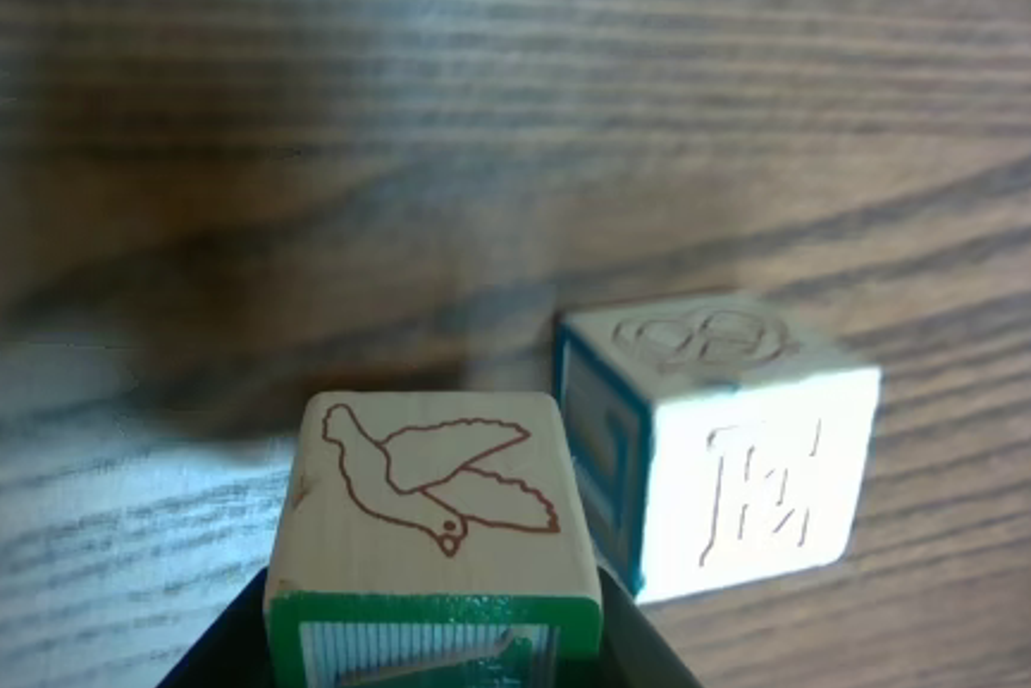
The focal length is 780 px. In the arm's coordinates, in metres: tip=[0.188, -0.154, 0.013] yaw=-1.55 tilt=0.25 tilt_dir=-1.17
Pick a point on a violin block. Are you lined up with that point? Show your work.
Violin block: at (430, 591)
Going straight down, the gripper lands at: (414, 608)
Error right in the image ≈ -0.004 m
Error up in the image ≈ 0.019 m
Image right, in the arm's axes = (cos(yaw), sin(yaw)) = (cos(-1.55), sin(-1.55)) = (0.021, -1.000)
Image up, in the arm's axes = (-sin(yaw), cos(yaw)) = (1.000, 0.021)
Move = error right · image right + error up · image up = -0.004 · (0.021, -1.000) + 0.019 · (1.000, 0.021) = (0.019, 0.004) m
Target = tip + move = (0.188, -0.154) + (0.019, 0.004) = (0.207, -0.150) m
Distance to move = √(0.019² + 0.004²) = 0.019 m
Lined up (within 0.02 m)? 0.019 < 0.02, so yes
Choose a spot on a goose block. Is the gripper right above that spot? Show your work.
Goose block: at (717, 402)
Going straight down, the gripper lands at: (414, 608)
Error right in the image ≈ 0.035 m
Error up in the image ≈ 0.027 m
Image right, in the arm's axes = (cos(yaw), sin(yaw)) = (cos(-1.55), sin(-1.55)) = (0.021, -1.000)
Image up, in the arm's axes = (-sin(yaw), cos(yaw)) = (1.000, 0.021)
Move = error right · image right + error up · image up = 0.035 · (0.021, -1.000) + 0.027 · (1.000, 0.021) = (0.028, -0.034) m
Target = tip + move = (0.188, -0.154) + (0.028, -0.034) = (0.216, -0.188) m
Distance to move = √(0.028² + (-0.034)²) = 0.044 m
Lined up (within 0.02 m)? 0.044 ≥ 0.02, so no
